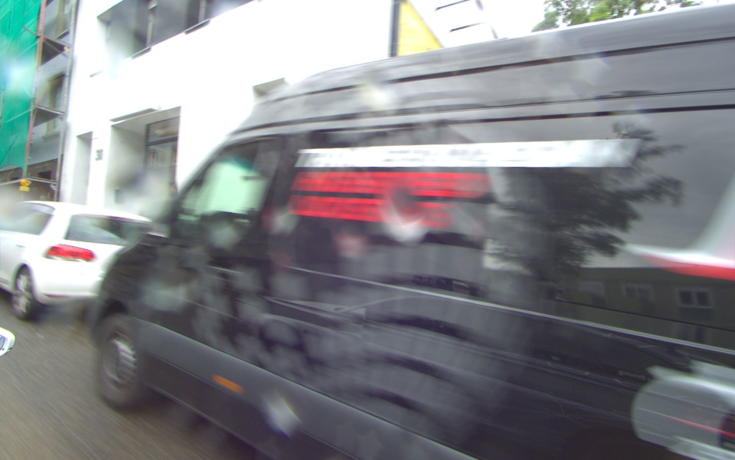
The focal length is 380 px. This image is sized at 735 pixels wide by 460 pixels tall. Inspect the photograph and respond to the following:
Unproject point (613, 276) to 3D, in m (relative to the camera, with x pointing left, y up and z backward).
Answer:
(-0.85, -0.12, -1.32)

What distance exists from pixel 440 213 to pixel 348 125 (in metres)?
0.75

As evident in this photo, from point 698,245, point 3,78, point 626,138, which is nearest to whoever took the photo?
point 698,245

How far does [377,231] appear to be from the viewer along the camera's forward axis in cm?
185

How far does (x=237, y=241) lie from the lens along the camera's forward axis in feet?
7.89

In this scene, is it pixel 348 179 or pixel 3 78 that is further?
pixel 3 78

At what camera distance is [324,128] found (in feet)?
7.19

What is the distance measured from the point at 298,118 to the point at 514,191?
1.44 m

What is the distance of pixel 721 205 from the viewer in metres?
1.21

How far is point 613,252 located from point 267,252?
165 centimetres

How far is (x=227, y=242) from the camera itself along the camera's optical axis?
8.07ft

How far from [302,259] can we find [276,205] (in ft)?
1.34

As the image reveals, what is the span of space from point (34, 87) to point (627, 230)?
58.9ft

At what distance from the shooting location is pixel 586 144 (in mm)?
1373

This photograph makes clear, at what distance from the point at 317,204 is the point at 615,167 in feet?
4.54

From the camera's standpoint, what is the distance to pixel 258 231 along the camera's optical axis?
226cm

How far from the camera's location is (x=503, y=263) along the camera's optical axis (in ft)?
5.04

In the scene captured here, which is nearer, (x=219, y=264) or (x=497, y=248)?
(x=497, y=248)

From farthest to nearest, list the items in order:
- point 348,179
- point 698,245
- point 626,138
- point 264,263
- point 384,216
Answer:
1. point 264,263
2. point 348,179
3. point 384,216
4. point 626,138
5. point 698,245

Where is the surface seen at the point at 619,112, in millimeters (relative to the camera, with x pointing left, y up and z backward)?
(-919, 454, -1390)

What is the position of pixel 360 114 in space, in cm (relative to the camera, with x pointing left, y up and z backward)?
(5, 65, -202)

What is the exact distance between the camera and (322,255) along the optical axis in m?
1.96

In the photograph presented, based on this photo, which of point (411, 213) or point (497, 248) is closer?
point (497, 248)
